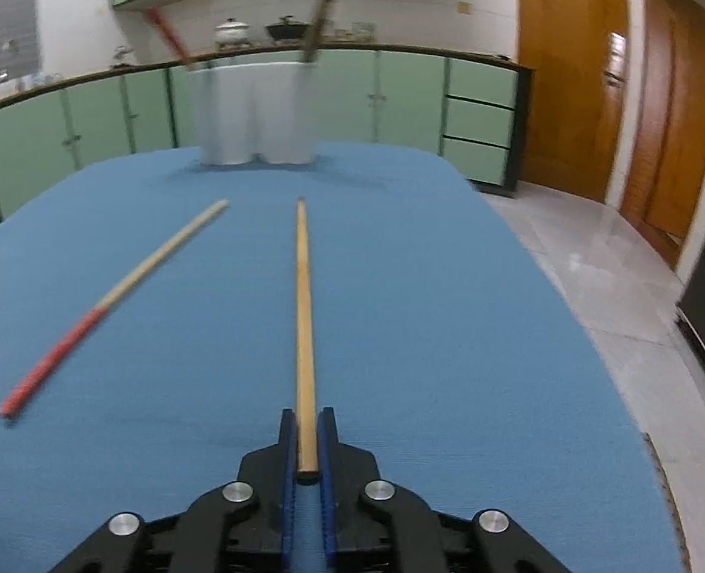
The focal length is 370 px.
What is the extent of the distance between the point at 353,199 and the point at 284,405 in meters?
0.220

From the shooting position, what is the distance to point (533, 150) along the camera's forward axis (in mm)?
2291

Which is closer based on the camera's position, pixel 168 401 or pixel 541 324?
pixel 168 401

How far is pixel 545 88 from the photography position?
6.666ft

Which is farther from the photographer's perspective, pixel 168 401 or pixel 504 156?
pixel 504 156

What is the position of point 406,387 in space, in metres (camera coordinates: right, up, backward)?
(0.022, -0.040, -0.142)

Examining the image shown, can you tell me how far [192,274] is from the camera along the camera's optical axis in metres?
0.203

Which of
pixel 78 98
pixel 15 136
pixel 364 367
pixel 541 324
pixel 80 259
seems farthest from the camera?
pixel 78 98

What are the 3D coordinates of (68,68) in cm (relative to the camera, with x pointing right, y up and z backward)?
(-171.2, 148.2, -151.7)

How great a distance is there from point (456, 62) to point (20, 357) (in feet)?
6.875

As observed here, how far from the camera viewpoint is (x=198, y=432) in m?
0.116

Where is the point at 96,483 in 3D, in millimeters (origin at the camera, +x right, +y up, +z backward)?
(-87, -66, -91)

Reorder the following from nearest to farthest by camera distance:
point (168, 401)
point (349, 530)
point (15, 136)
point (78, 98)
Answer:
point (349, 530), point (168, 401), point (15, 136), point (78, 98)

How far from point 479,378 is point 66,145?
189.0 cm

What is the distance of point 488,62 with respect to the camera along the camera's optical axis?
5.293 ft

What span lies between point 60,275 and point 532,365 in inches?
11.60

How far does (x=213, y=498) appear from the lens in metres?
0.066

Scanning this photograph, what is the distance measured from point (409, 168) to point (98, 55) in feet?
8.729

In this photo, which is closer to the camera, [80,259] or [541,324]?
[541,324]

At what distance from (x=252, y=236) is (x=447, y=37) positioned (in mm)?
2495

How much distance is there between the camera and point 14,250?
0.236m

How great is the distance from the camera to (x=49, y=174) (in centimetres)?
118.0

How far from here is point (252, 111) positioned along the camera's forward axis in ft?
1.271
